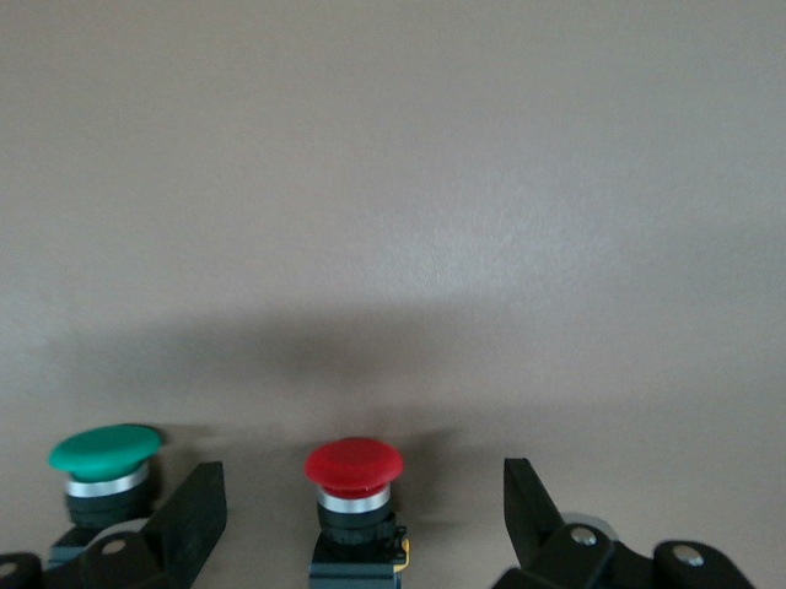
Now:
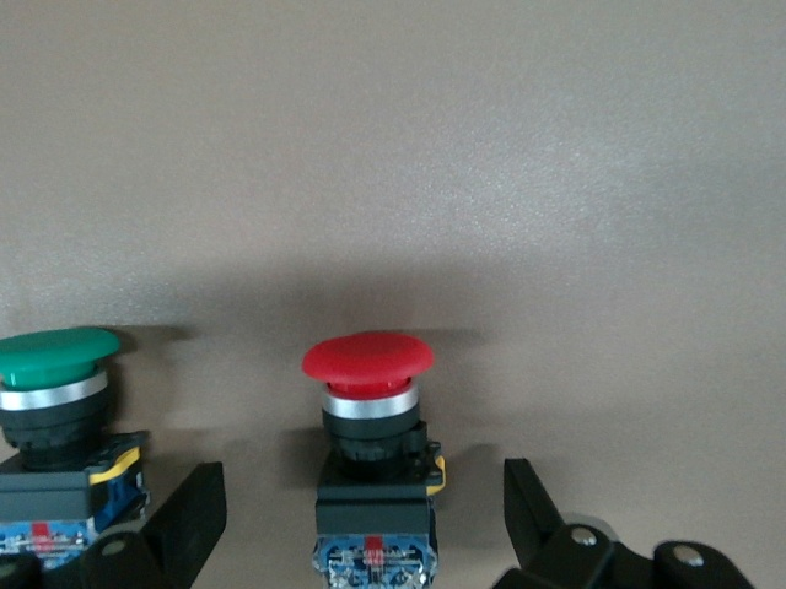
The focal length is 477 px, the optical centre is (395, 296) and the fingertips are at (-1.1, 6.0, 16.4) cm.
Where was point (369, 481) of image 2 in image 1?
[350, 559]
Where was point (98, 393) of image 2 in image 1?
[143, 482]
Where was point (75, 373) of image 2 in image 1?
[128, 467]
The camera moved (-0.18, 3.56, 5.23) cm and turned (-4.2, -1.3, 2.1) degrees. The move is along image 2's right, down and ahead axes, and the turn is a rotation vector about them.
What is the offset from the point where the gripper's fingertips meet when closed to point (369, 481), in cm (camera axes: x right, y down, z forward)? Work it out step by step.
Match in image 1: (350, 559)
Lens distortion: small, but the parallax is too slight for a reliable depth
Estimated depth ≈ 14.3 cm
Right of the camera = (x − centre x) × depth ÷ focal length = (369 − 395) × 14.3 ÷ 477 = -0.8 cm
Down from the camera = (y − centre y) × depth ÷ focal length = (481 − 296) × 14.3 ÷ 477 = 5.5 cm
Offset = (right, down, depth) − fingertips = (-0.8, 5.5, 14.3) − (-1.1, 6.0, 16.4) = (0.3, -0.5, -2.1) cm
Between the fingers? yes
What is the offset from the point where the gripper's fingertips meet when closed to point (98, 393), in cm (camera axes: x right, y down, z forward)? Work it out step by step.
Match in image 1: (143, 482)
Lens distortion: small
Without the rotation = (143, 482) rotated by (4.2, 1.3, -2.1) degrees = (169, 449)
Parallax in x = 169 − 98 = 71 px
Pixels from centre = 169 − 395 = -226 px
Depth = (focal length × move right − pixels from centre × move ahead) ÷ parallax = (477 × (-0.18) − (-226) × 5.23) ÷ 71 = (-85.86 − (-1181.98)) ÷ 71 = 1096.12 ÷ 71 = 15.4 cm
Right of the camera = (x − centre x) × depth ÷ focal length = (98 − 395) × 15.4 ÷ 477 = -9.6 cm
Down from the camera = (y − centre y) × depth ÷ focal length = (393 − 296) × 15.4 ÷ 477 = 3.1 cm
Offset = (right, down, depth) − fingertips = (-9.6, 3.1, 15.4) − (-1.1, 6.0, 16.4) = (-8.5, -2.9, -1.0) cm
Between the fingers? no
